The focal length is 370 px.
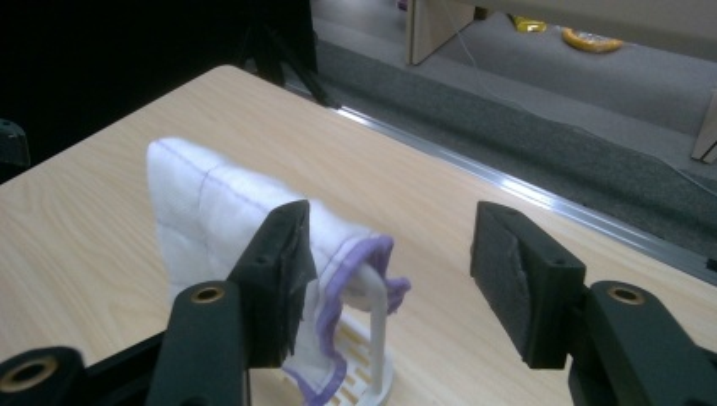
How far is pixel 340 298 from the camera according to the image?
0.497ft

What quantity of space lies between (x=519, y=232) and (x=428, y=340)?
0.848ft

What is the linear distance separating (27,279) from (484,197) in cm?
49.6

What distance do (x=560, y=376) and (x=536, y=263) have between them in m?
0.28

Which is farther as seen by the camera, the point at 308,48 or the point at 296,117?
the point at 308,48

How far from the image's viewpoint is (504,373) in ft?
0.97

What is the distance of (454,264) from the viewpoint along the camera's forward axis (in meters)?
0.36

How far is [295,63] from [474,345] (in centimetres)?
143.8

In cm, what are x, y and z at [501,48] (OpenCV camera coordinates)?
(71.0, -76.7, 179.4)

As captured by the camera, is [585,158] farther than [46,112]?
Yes

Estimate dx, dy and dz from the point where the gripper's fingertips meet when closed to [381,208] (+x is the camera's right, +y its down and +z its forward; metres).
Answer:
(0.018, -0.003, 0.300)

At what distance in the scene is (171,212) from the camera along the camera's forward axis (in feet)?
0.64

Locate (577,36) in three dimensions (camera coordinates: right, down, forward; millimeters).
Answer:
(1059, -806, 1747)

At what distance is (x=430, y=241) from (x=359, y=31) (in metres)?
1.89

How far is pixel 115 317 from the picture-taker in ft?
1.14

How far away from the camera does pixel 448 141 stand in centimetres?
139.1

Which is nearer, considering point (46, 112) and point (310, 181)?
point (310, 181)

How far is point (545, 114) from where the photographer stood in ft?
4.79

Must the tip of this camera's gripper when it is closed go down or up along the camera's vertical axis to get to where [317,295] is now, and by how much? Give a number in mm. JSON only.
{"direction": "down", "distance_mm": 29}

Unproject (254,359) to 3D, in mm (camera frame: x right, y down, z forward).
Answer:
(-21, 32, 75)

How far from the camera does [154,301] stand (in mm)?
357

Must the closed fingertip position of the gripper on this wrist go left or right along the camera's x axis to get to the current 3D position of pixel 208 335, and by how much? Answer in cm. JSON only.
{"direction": "left", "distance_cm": 3.2}

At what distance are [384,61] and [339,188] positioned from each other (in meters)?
1.51

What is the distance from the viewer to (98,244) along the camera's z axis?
15.93 inches

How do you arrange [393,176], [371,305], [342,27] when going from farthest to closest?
[342,27]
[393,176]
[371,305]

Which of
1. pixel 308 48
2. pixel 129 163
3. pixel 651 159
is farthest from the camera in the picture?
pixel 308 48

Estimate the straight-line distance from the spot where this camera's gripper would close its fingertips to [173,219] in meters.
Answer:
0.14
